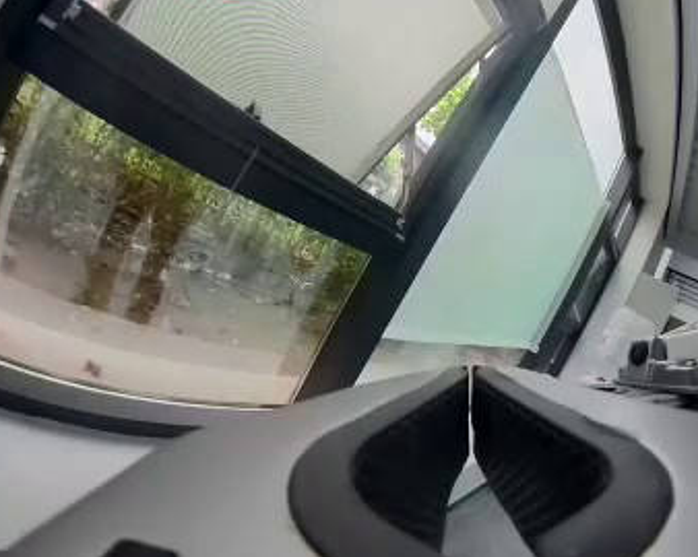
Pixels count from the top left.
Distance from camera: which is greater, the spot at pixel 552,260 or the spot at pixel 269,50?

The spot at pixel 552,260 is the farther one.

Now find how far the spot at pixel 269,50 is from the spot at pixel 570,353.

~322 centimeters

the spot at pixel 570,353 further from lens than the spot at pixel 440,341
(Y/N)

Y

